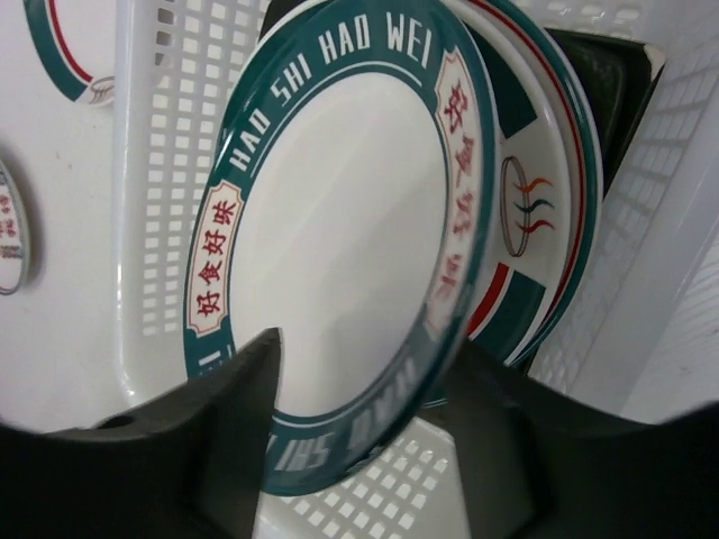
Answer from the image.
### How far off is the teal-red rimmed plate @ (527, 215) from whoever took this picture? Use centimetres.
roughly 15.8 centimetres

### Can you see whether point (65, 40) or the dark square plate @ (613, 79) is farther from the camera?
point (65, 40)

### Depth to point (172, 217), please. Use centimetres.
roughly 26.8 centimetres

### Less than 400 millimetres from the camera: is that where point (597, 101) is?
yes

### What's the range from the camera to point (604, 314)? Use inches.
roughly 5.3 inches

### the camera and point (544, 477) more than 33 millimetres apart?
yes

